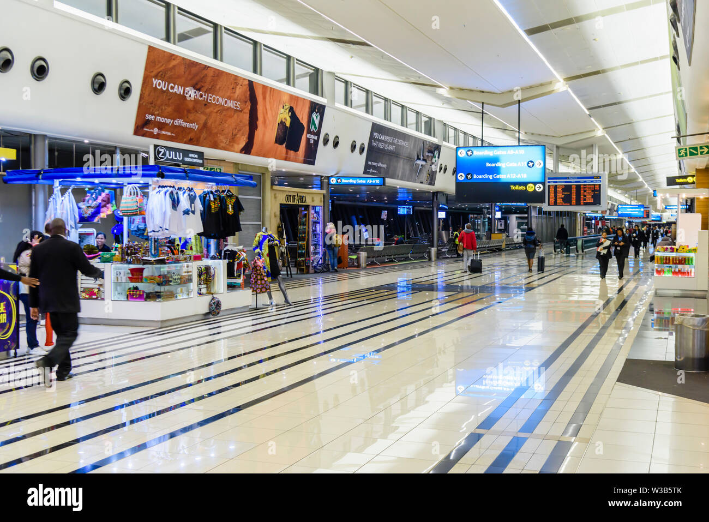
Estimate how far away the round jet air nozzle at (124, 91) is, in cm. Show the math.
Endpoints: (125, 79), (125, 101)
Real size ≈ 37.9 cm
Size in the image = 101 − 79 = 22 px
Focal length ≈ 630 px
Depth = focal length × real size / size in the image = 630 × 37.9 / 22 = 1085.3 cm
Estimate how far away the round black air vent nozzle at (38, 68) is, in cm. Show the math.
Endpoints: (39, 56), (39, 81)
Real size ≈ 37.5 cm
Size in the image = 81 − 56 = 25 px
Depth = focal length × real size / size in the image = 630 × 37.5 / 25 = 945.0 cm
